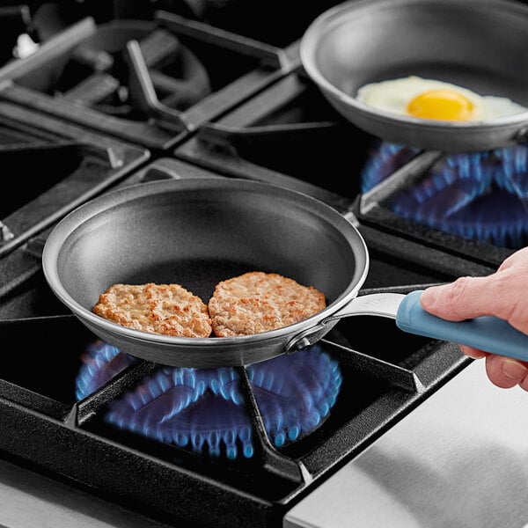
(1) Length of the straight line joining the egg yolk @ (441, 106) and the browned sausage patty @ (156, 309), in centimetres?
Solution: Approx. 32.8 cm.
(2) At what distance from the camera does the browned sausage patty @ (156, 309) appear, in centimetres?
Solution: Approx. 100.4 cm.
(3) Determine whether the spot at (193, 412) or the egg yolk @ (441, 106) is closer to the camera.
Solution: The spot at (193, 412).
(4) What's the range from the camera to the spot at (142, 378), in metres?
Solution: Approx. 0.972 m.
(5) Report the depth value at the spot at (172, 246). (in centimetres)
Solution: Approx. 108.4 cm.
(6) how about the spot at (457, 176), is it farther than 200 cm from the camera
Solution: No.
